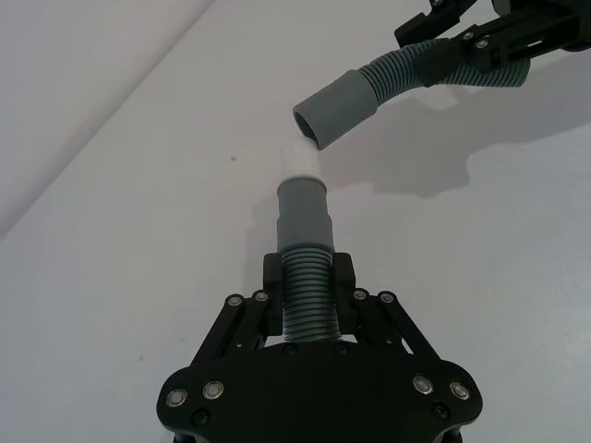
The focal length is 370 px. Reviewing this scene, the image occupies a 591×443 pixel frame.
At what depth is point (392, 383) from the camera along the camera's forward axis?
9.2 centimetres

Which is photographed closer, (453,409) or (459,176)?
(453,409)

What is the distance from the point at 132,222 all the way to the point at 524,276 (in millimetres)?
233

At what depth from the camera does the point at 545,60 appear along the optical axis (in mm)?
288

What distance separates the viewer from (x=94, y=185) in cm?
26.1

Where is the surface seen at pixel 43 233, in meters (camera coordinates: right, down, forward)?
(-0.169, 0.011, 0.241)

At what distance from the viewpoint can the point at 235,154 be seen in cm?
26.1

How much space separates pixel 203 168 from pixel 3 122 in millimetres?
172

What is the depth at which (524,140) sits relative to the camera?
0.24 metres

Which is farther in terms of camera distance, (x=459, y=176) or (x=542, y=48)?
(x=459, y=176)

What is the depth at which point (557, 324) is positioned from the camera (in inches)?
6.94

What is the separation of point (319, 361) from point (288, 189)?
0.286 feet

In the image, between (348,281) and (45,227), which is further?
(45,227)

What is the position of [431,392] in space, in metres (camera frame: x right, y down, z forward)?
(0.034, 0.044, 0.090)

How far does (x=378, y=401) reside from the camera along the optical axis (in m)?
0.09

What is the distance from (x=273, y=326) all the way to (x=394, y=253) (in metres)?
0.10

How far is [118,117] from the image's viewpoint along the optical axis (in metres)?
0.30

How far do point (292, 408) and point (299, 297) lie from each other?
58 millimetres

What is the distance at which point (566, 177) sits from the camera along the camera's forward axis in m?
0.22

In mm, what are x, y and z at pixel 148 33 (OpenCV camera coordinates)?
(-152, -187, 369)

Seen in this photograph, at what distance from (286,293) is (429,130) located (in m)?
0.18

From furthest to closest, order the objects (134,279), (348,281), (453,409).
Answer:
(134,279), (348,281), (453,409)

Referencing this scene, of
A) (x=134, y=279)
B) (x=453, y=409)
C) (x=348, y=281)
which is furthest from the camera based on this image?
(x=134, y=279)
